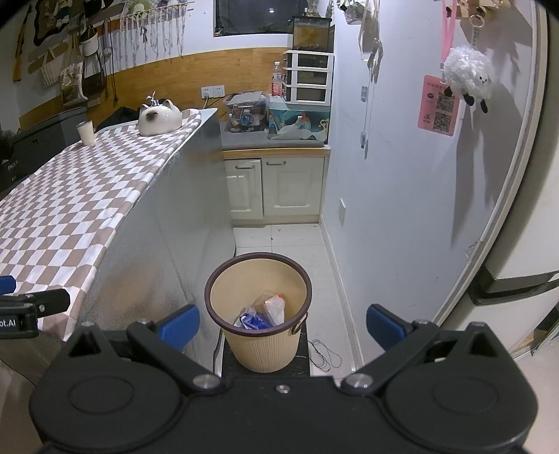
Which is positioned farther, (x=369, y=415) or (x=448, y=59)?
(x=448, y=59)

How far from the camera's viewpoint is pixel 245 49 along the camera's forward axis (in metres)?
1.391

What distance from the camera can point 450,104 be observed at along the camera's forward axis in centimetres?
32.6

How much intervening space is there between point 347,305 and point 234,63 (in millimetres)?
1653

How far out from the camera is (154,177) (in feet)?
1.623

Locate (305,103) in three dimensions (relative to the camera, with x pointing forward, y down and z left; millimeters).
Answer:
(1182, -702, -104)

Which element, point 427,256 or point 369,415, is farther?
point 427,256

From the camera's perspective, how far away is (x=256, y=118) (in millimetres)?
1386

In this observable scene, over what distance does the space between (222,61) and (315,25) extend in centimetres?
78.5

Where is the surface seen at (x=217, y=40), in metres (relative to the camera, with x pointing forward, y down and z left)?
(1.333, -1.373, 0.459)

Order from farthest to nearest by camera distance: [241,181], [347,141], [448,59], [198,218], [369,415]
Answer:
[241,181] > [347,141] > [198,218] > [448,59] > [369,415]

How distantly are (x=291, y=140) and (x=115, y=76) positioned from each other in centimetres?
148.5

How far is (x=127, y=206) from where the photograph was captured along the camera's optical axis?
38.7cm

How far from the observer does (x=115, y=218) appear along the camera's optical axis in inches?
14.02

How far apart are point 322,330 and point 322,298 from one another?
179mm

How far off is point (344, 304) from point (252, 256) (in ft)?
1.983

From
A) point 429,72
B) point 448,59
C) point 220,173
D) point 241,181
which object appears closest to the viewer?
point 448,59

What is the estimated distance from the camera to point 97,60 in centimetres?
120.8

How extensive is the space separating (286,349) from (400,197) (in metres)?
0.476

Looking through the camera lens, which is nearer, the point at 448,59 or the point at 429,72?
the point at 448,59

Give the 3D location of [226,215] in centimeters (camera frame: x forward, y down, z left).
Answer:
(124.3, -13.0, 28.4)

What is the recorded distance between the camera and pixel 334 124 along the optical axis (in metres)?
1.181

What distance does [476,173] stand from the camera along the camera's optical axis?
1.055 ft
